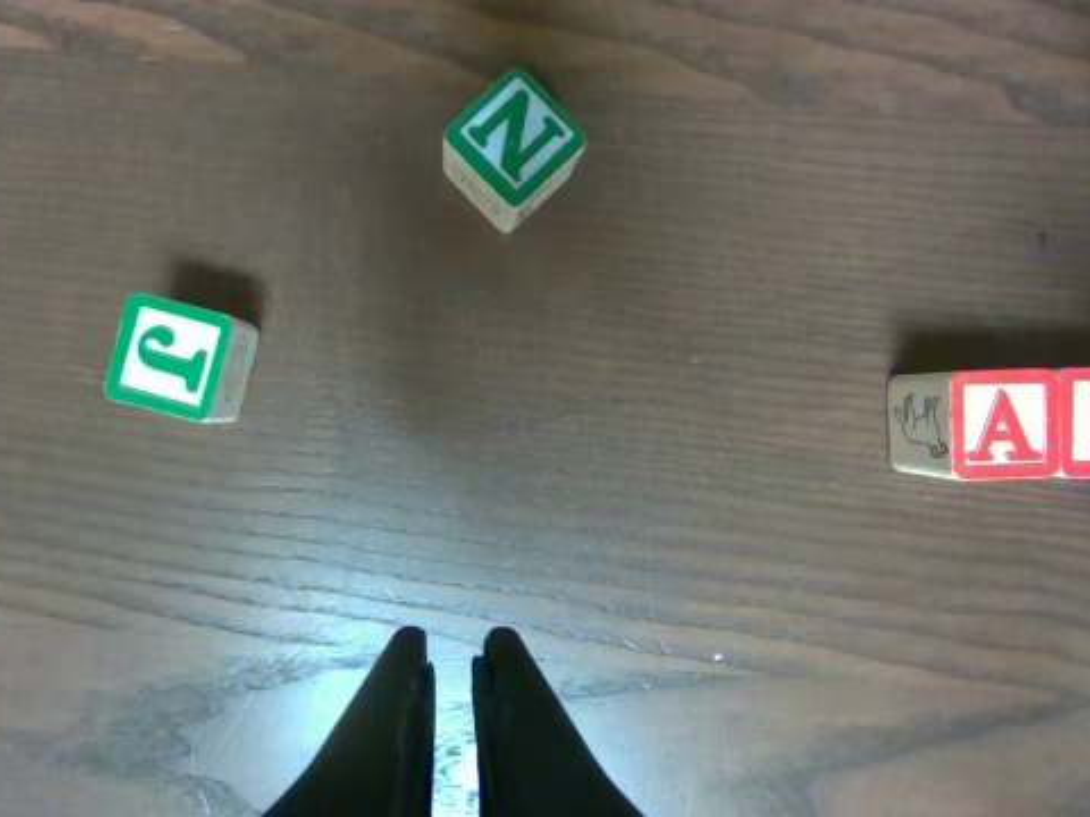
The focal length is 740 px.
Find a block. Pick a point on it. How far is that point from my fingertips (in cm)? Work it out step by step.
Where the fingertips would meet: pixel (441, 670), depth ≈ 9.5 cm
Block: pixel (516, 139), depth ≈ 20.0 cm
Forward = object depth − fingertip depth = 20.0 − 9.5 = 10.5 cm
Right of the fingertips ≈ 1.9 cm
Down from the fingertips ≈ -10.7 cm
Distance = √(forward² + right² + down²) = √(10.5² + 1.9² + (-10.7)²) = 15.1 cm
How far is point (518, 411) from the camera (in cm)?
23.1
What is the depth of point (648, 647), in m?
0.23
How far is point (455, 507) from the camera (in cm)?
23.1
